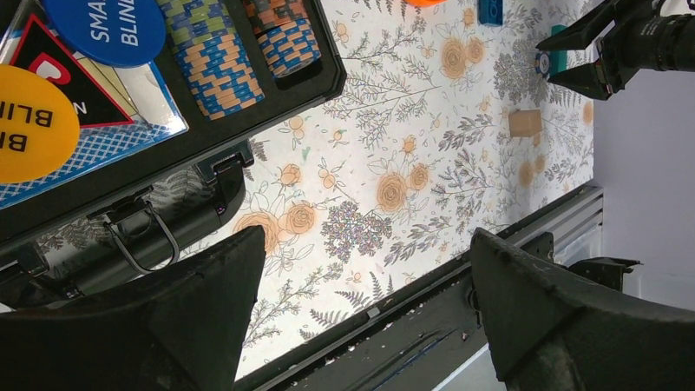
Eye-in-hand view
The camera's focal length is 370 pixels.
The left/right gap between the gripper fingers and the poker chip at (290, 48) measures 0.05 metres left.
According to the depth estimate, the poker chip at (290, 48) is 0.23 metres from the camera.
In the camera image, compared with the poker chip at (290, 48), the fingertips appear lower.
